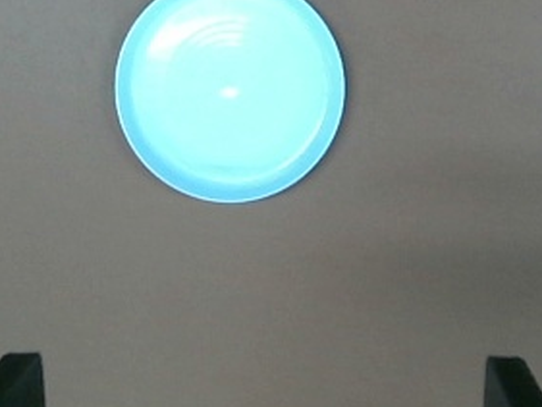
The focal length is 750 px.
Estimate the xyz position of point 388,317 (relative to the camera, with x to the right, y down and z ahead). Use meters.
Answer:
(0.100, 0.095, 0.641)

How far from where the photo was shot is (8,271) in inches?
25.64

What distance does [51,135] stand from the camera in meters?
0.631

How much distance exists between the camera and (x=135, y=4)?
0.609 metres

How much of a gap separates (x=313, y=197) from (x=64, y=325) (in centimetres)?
23.7

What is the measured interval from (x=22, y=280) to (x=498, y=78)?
434 mm

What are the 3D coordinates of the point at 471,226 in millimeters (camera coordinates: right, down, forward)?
(169, 19, 625)

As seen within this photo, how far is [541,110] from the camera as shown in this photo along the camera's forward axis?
0.607 m

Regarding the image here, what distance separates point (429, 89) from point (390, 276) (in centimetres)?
16.0

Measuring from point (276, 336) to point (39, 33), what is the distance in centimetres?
32.1

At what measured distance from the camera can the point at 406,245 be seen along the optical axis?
2.069 feet

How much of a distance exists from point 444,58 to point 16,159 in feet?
1.202

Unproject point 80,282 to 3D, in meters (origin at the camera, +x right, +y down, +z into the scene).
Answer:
(-0.160, 0.065, 0.650)

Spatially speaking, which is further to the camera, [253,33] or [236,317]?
[236,317]

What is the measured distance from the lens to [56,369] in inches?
26.10

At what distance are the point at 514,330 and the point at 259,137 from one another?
270 mm

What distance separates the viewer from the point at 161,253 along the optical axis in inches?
25.28

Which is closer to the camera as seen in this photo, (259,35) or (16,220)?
(259,35)

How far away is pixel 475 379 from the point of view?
64.6 cm

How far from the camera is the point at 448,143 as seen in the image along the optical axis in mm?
615

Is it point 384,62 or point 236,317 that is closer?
point 384,62
